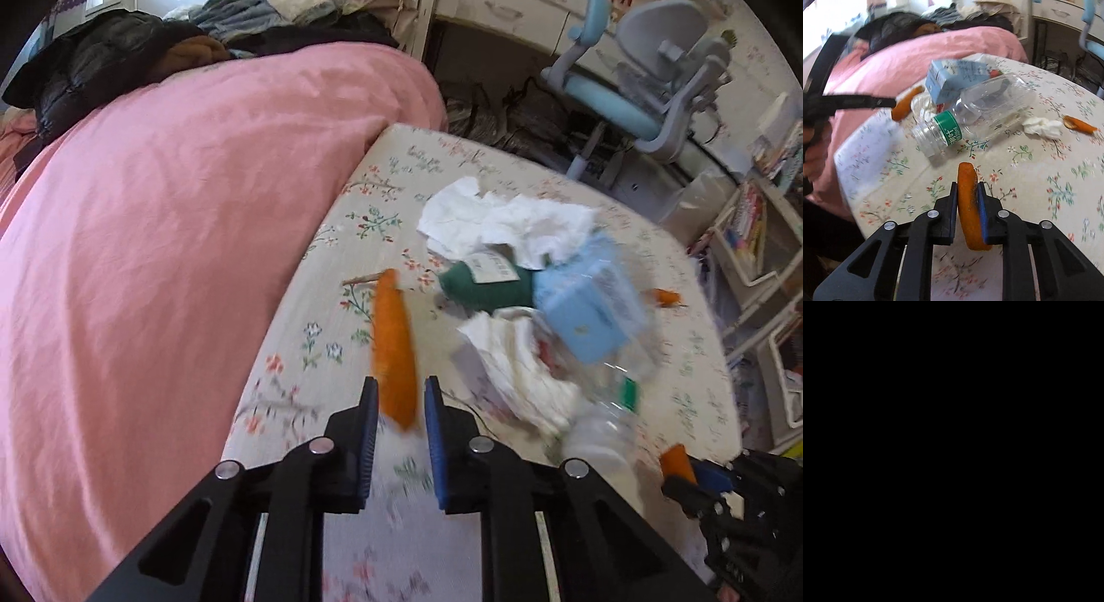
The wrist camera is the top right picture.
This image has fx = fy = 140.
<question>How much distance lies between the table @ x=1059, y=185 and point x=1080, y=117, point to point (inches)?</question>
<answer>Around 6.1 inches</answer>
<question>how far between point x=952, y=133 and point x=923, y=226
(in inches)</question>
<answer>Around 4.1 inches</answer>
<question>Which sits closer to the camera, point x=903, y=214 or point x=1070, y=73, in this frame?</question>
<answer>Point x=903, y=214</answer>
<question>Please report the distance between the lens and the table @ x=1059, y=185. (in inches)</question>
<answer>Around 5.1 inches</answer>
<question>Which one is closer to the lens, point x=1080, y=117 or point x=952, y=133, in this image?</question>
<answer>Point x=952, y=133</answer>
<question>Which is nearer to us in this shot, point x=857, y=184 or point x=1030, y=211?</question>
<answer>Point x=1030, y=211</answer>
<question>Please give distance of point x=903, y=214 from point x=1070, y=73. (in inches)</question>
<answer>Around 57.5 inches</answer>
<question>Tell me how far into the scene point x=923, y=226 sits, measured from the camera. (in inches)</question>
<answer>Around 2.6 inches</answer>
